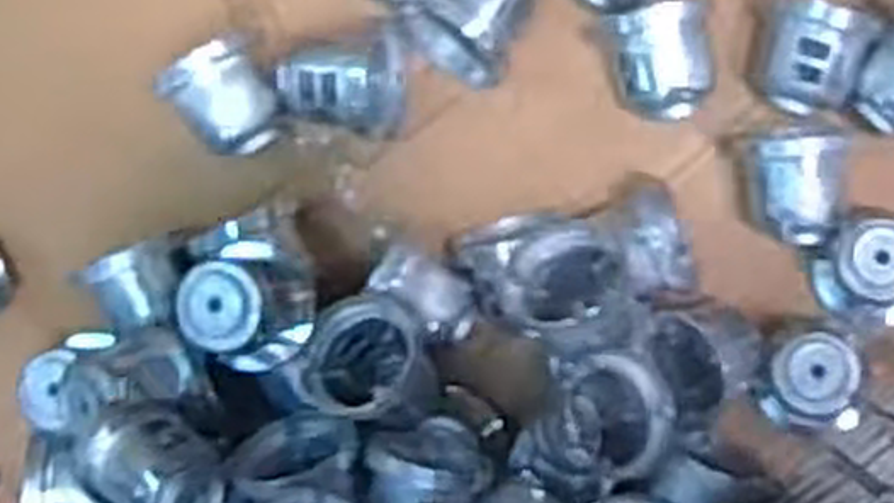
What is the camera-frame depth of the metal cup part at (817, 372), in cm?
103.8
